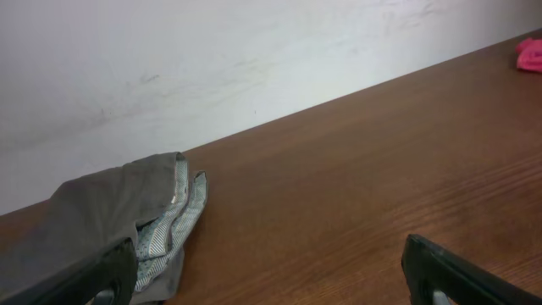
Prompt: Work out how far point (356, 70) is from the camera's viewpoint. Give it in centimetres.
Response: Maybe 66.2cm.

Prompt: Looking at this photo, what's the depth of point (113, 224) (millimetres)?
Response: Point (113, 224) sits about 368mm away.

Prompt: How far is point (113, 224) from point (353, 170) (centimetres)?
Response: 34.7cm

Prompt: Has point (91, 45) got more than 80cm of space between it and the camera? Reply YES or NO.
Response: NO

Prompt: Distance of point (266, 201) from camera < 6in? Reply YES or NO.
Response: NO

